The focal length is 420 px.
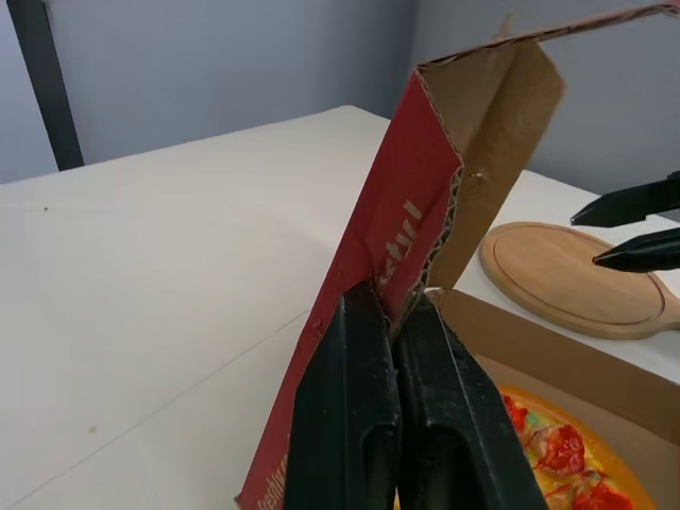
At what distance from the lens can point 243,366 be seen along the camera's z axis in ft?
1.02

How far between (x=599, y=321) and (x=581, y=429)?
16.4 cm

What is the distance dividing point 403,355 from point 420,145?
38 millimetres

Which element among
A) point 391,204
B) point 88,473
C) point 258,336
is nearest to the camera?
point 391,204

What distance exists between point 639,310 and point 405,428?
1.515 ft

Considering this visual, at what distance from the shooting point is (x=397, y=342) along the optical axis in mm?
70

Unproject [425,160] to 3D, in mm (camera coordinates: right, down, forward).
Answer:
(15, -17, 76)

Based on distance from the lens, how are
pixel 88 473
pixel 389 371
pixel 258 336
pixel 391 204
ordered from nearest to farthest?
pixel 389 371 < pixel 391 204 < pixel 88 473 < pixel 258 336

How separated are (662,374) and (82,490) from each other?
1.425 ft

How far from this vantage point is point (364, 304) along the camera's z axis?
7.7 centimetres

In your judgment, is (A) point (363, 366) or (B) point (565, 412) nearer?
(A) point (363, 366)

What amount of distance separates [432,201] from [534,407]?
263 millimetres

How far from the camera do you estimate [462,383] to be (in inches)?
2.48

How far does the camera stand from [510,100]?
136 mm

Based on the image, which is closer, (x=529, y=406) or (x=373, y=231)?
(x=373, y=231)

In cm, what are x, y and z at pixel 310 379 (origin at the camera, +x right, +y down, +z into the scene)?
(-0.5, 1.9, 6.5)

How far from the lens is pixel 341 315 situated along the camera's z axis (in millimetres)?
74

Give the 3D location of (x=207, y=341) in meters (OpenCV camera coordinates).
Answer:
(-0.104, 0.068, 0.328)

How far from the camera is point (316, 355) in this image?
0.225 ft

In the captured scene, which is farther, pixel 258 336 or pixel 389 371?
pixel 258 336

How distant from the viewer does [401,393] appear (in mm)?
63

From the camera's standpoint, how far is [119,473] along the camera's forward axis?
0.24 meters
